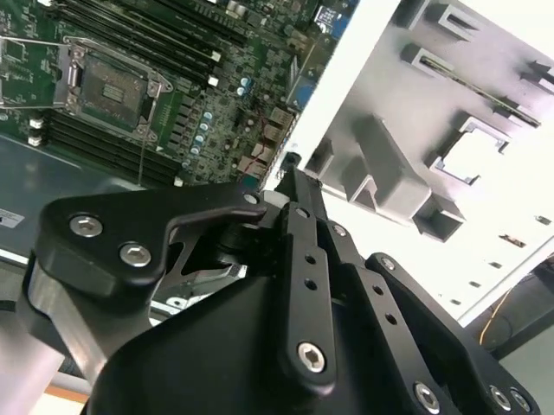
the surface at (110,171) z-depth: 37.7 centimetres
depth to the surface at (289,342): 6.3 centimetres
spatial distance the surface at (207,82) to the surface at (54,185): 18.1 centimetres
